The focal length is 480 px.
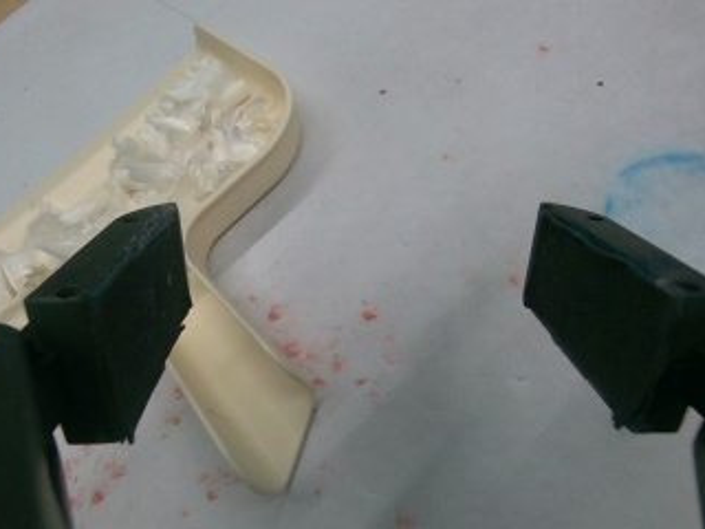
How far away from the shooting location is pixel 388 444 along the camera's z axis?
13.5 cm

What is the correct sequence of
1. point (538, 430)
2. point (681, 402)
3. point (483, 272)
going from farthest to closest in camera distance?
point (483, 272) > point (538, 430) > point (681, 402)

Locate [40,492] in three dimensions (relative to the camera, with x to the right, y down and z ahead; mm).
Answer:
(-32, 23, 47)

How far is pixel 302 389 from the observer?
0.486 ft

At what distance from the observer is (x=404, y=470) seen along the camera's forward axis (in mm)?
131

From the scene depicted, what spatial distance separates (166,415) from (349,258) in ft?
0.262

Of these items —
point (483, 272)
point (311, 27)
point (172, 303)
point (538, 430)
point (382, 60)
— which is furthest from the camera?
point (311, 27)

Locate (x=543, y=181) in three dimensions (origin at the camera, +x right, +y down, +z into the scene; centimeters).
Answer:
(6.3, -2.7, 16.1)

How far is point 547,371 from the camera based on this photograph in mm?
135

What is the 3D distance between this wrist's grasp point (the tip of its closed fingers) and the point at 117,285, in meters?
0.051

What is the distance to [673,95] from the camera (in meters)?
0.165

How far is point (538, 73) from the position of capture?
182 mm

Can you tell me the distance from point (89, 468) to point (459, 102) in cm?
18.4

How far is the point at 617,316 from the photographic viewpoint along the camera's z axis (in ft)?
0.268

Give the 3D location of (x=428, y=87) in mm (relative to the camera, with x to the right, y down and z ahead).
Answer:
(30, -71, 192)

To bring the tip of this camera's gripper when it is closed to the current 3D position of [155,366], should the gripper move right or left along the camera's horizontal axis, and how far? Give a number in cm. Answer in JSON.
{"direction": "left", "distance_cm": 3.7}

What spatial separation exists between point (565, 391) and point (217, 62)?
0.181 meters

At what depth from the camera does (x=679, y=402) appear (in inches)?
3.07

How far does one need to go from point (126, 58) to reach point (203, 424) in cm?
20.5

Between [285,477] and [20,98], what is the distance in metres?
0.259

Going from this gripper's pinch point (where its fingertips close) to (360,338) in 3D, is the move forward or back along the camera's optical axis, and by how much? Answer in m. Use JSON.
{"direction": "forward", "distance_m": 0.043}

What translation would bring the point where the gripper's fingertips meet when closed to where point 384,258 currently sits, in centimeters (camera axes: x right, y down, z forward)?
(1.0, 0.3, 5.4)

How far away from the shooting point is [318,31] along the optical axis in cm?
22.3

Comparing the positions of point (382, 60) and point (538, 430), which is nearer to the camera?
point (538, 430)

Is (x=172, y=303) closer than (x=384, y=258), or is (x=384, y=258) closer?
(x=172, y=303)
